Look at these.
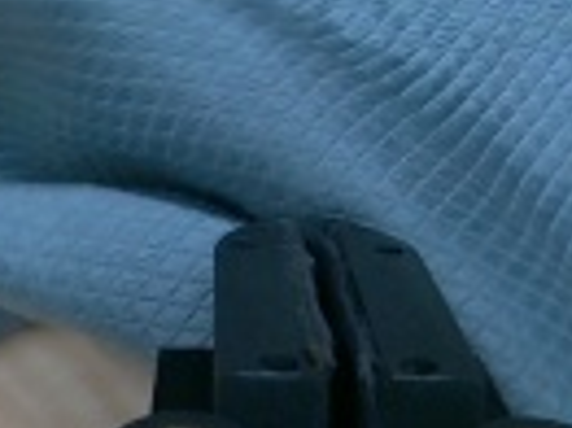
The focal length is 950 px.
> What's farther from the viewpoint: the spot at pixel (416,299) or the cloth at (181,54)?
cloth at (181,54)
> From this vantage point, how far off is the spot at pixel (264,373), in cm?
7.7
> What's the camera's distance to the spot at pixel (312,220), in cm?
11.6
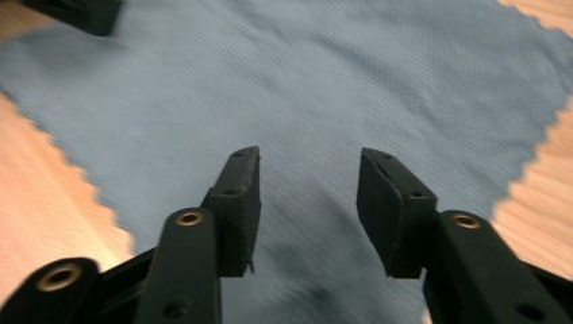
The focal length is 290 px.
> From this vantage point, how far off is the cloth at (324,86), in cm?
14.9
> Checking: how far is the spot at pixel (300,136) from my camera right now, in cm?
13.5
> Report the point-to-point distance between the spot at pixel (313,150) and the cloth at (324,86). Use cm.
3.8
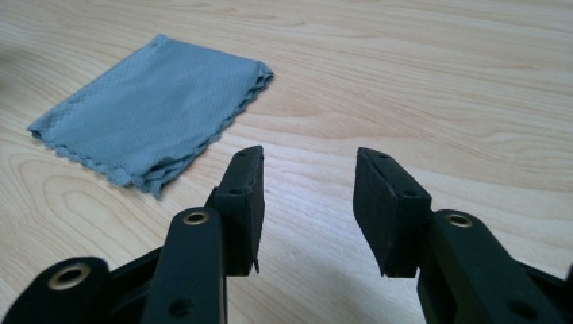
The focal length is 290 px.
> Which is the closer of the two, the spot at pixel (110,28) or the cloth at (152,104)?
cloth at (152,104)
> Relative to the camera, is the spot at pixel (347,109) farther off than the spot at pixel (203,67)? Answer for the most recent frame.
no
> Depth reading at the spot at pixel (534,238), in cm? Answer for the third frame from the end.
11.3
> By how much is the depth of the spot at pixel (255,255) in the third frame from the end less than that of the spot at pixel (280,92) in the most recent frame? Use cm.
11.2
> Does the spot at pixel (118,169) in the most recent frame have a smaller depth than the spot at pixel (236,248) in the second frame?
no
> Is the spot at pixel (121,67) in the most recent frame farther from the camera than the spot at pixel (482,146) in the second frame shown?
yes
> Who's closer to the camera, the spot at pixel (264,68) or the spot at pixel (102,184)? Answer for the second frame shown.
spot at pixel (102,184)
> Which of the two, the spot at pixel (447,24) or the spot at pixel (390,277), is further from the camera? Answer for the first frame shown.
spot at pixel (447,24)
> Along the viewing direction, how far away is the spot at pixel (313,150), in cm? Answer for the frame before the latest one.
13.1
